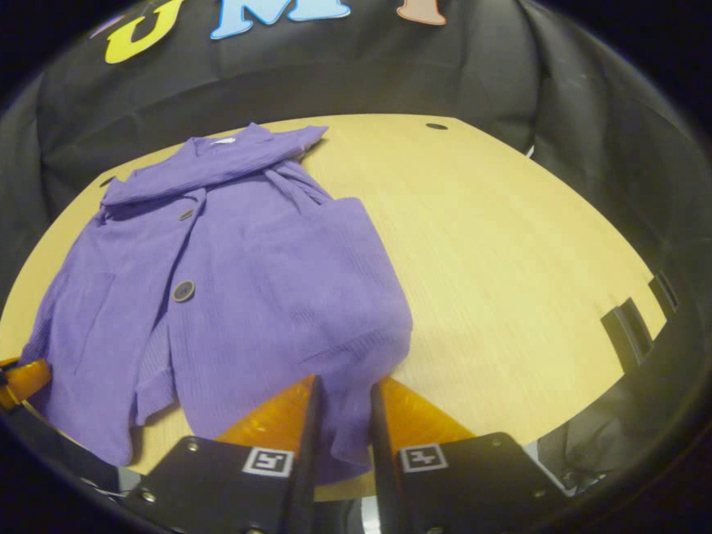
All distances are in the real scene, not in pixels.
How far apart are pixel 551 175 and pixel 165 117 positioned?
3.048 ft

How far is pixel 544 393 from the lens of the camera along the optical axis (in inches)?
4.94

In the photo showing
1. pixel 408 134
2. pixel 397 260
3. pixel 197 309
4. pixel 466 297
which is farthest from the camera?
pixel 408 134

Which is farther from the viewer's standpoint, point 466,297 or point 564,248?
point 564,248

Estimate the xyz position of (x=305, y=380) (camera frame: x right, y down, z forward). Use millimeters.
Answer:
(-27, 69, 126)

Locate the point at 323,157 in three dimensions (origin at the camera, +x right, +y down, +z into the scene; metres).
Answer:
(-0.047, -0.191, 0.364)

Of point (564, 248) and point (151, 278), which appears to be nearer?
point (151, 278)

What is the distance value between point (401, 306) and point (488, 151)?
17.38 inches

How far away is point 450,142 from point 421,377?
0.47 meters

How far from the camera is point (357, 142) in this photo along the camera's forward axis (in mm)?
409

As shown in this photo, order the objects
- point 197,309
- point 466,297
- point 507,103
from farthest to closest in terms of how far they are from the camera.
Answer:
point 507,103 → point 466,297 → point 197,309

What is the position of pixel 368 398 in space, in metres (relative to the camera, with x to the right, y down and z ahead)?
(0.008, 0.079, 0.122)

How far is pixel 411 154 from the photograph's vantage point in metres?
0.37

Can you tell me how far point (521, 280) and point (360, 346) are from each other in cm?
15.8

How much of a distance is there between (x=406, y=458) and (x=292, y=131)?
1.751 ft

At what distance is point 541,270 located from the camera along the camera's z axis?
0.670 ft

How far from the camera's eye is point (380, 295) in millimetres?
165

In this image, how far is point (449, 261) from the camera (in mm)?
211

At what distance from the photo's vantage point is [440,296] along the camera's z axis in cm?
18.7

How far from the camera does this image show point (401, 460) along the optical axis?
0.06 metres

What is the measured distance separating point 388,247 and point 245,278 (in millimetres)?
121

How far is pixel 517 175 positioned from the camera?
0.34 meters

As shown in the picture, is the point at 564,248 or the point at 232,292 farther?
the point at 564,248
